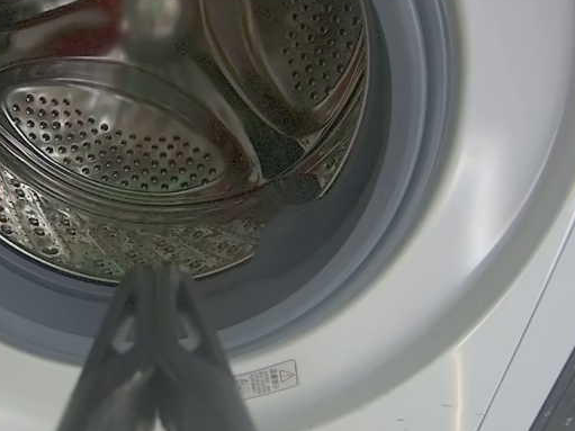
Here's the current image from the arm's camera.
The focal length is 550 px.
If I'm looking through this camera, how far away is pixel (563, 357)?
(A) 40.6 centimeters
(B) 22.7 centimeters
A

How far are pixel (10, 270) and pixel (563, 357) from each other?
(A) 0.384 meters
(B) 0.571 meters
A

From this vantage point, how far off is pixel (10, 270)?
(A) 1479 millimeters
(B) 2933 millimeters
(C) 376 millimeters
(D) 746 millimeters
C

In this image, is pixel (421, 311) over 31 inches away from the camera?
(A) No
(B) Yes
A

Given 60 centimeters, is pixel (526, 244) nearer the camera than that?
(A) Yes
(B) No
A

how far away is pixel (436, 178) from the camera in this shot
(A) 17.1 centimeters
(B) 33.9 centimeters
B

